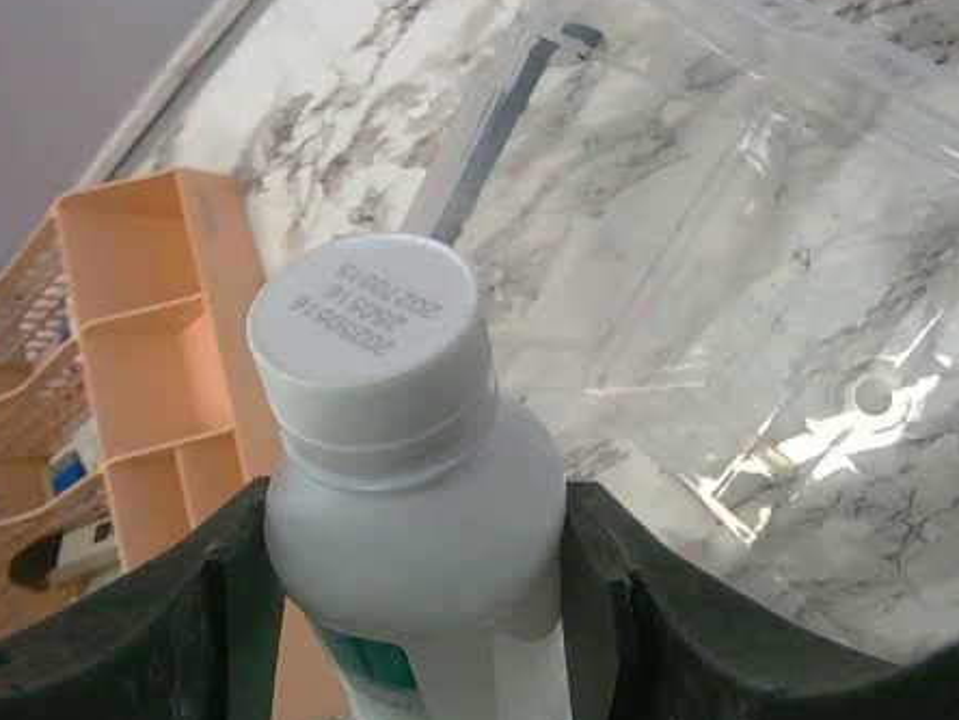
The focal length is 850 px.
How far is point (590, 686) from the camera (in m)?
0.110
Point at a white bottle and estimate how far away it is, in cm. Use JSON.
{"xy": [420, 485], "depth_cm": 11.7}
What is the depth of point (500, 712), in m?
0.148
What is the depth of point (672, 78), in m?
0.329
